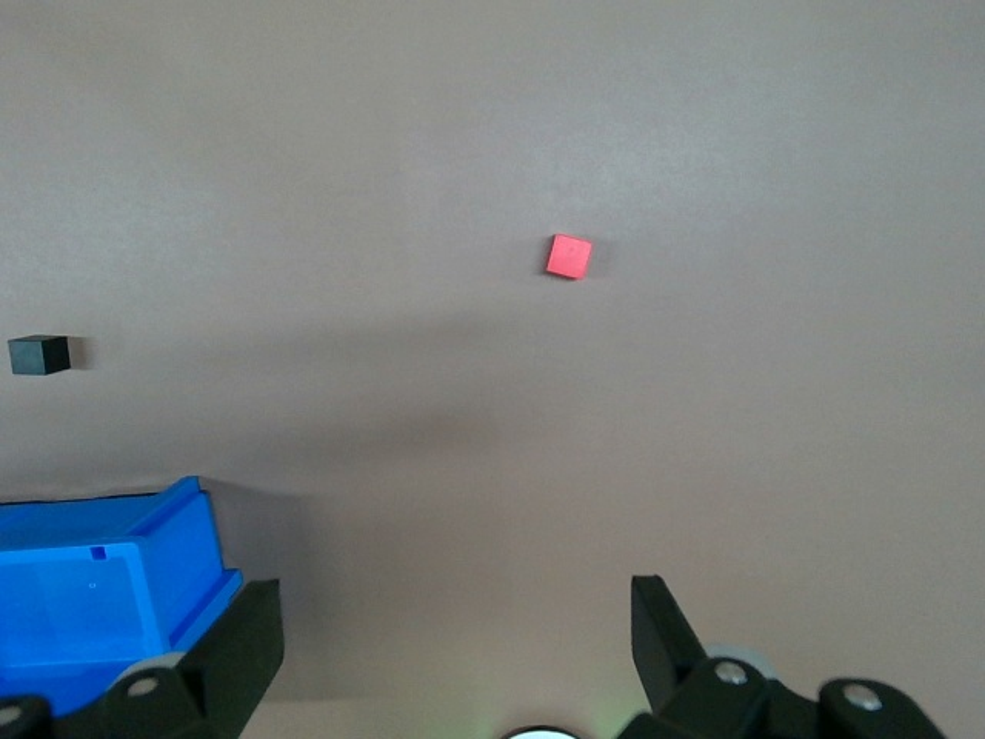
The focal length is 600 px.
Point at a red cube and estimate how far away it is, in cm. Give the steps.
Location: (570, 253)
Endpoints: (564, 277), (574, 238)
Apparent size = sqrt((574 - 564)^2 + (277 - 238)^2) = 40 px
True size ≈ 3.6 cm
Distance = focal length * true size / apparent size = 600 * 3.6 / 40 = 54.0 cm
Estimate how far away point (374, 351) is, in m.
0.61
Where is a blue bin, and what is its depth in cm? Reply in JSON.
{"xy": [114, 584], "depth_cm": 66.7}
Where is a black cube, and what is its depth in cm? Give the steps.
Location: (36, 354)
Endpoints: (39, 336), (39, 374)
Apparent size = 374 - 336 = 38 px
True size ≈ 3.9 cm
Distance = focal length * true size / apparent size = 600 * 3.9 / 38 = 61.6 cm
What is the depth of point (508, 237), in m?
0.57
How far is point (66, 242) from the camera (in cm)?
59.7
